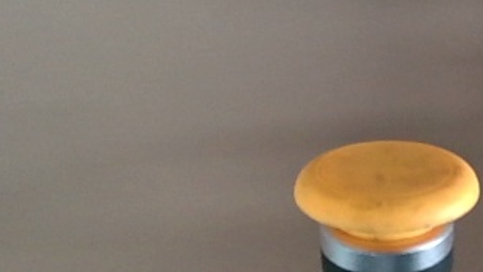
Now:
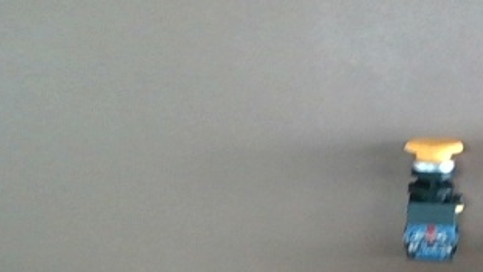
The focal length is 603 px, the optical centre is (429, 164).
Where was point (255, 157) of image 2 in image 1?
[359, 125]
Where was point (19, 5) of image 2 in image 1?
out of view
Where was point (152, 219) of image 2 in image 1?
[235, 211]
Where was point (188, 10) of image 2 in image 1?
out of view
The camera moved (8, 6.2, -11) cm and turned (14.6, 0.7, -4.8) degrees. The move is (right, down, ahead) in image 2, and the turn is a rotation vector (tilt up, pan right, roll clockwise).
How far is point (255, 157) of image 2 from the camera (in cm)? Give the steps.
Match in image 1: (359, 125)
Lens distortion: small
With the camera's turn undone = (359, 125) rotated by (-14.6, -0.7, 4.8) degrees = (347, 274)
Parallax in y = 274 - 157 = 117 px
Pixels from centre = 274 - 164 = 110 px
Depth = (focal length * move down - pixels from centre * move ahead) / parallax = (603 * 6.2 - 110 * (-11)) / 117 = (3738.6 - (-1210)) / 117 = 4948.6 / 117 = 42.3 cm
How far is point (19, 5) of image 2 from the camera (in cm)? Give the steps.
Match in image 1: out of view, so can't triangulate
Estimated depth ~ 41.9 cm
